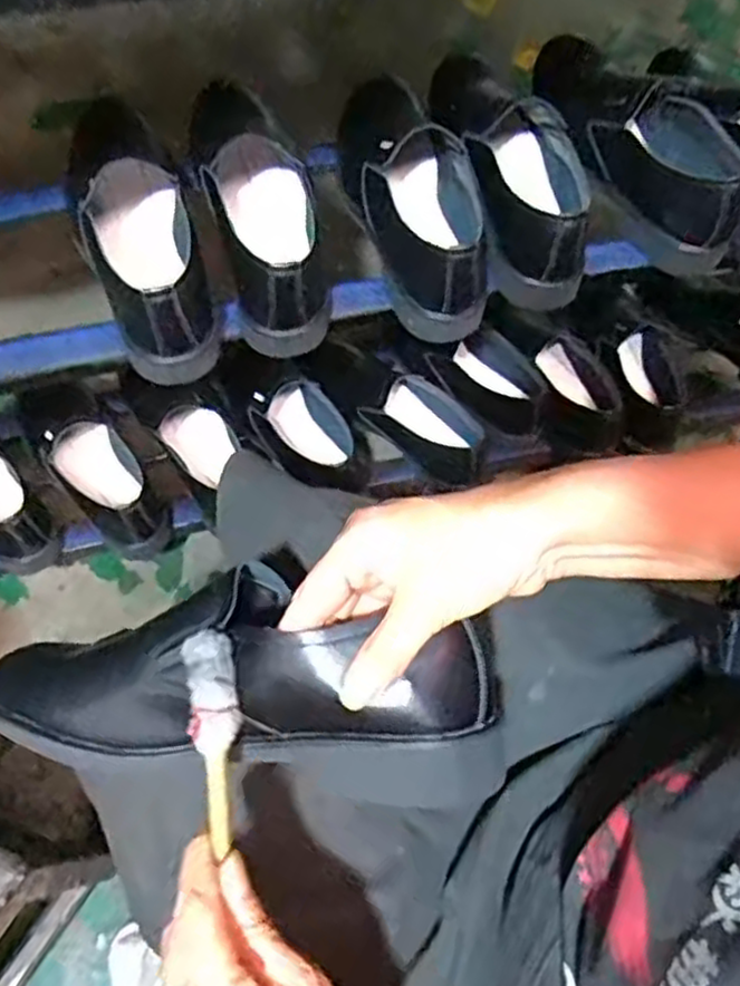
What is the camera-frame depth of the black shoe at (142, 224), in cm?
63.9
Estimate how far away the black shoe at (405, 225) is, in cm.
66.4
